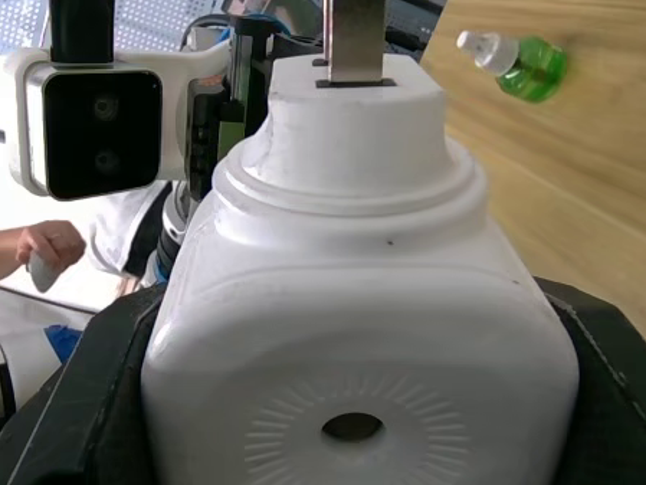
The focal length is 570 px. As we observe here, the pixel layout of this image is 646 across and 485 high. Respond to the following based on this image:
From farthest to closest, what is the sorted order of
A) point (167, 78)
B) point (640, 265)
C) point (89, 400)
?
point (640, 265)
point (167, 78)
point (89, 400)

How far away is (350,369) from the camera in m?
0.068

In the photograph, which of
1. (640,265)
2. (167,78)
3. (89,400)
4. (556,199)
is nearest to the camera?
(89,400)

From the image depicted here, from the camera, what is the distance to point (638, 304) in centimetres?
31.9

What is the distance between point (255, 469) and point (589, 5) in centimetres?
45.8

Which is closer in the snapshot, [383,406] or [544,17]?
[383,406]

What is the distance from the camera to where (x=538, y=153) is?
430mm

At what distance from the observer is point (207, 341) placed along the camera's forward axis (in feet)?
0.210

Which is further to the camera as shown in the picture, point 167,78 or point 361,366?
point 167,78

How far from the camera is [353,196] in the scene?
0.068 meters

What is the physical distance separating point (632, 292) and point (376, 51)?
0.308 m

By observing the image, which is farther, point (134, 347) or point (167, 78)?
point (167, 78)

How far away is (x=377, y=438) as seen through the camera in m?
0.075

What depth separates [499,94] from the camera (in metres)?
0.498

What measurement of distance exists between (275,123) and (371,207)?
0.016 metres

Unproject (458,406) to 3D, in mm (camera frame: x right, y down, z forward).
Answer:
(17, 20, 71)

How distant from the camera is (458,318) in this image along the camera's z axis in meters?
0.065

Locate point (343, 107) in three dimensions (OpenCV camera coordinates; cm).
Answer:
(0.2, -1.5, 6.4)

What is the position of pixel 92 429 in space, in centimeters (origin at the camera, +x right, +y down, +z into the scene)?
(-2.4, 2.0, 5.9)

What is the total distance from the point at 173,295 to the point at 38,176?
0.431 feet

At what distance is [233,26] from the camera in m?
0.199

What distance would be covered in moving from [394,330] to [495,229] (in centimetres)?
2.4
